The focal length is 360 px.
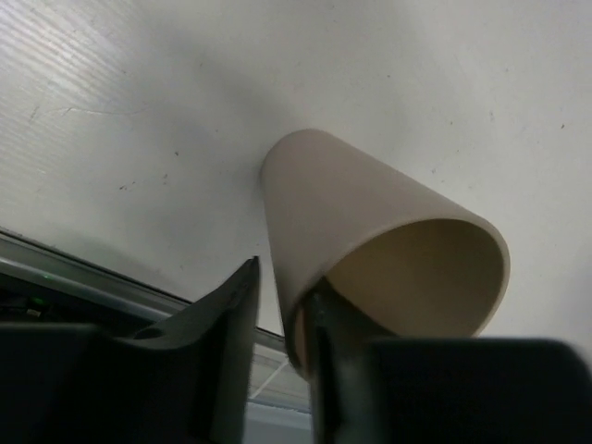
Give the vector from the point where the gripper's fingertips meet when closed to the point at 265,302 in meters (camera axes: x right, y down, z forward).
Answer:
(-0.017, 0.043, 0.137)

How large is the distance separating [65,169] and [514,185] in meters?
0.329

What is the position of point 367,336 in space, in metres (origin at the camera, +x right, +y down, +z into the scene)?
(0.015, 0.023, 0.075)

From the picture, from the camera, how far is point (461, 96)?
0.241 metres

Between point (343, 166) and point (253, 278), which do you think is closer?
point (253, 278)

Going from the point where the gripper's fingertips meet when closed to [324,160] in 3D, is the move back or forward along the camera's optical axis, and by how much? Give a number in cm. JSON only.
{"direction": "forward", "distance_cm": 2.5}

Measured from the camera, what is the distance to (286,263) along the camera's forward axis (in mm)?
138

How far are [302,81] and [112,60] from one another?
0.097 meters

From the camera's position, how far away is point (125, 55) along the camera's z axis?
0.170 m

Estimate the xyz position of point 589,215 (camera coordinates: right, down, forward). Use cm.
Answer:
(30.0, -1.0, 36.4)

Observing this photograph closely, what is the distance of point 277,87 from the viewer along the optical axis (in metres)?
0.201

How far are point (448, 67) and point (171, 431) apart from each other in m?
0.244

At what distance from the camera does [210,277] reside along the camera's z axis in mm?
256

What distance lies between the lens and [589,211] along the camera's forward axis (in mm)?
360

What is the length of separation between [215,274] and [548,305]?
41.6cm

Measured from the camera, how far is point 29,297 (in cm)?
20.9

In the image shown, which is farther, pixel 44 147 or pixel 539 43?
pixel 539 43

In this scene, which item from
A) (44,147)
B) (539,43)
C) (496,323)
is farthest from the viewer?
(496,323)

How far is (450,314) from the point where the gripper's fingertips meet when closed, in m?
0.082

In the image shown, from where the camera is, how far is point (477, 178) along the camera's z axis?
0.939 feet

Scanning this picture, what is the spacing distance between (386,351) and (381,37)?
0.210 meters

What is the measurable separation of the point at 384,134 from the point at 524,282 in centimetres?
27.6

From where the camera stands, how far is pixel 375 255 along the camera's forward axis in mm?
196

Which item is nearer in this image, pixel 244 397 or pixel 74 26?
pixel 244 397

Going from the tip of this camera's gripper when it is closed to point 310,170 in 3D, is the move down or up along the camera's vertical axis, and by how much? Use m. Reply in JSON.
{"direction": "up", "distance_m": 0.043}

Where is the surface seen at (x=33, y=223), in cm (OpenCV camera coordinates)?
(-14.4, -0.1, 19.8)

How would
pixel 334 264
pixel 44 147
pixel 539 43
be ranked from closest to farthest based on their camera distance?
1. pixel 334 264
2. pixel 44 147
3. pixel 539 43
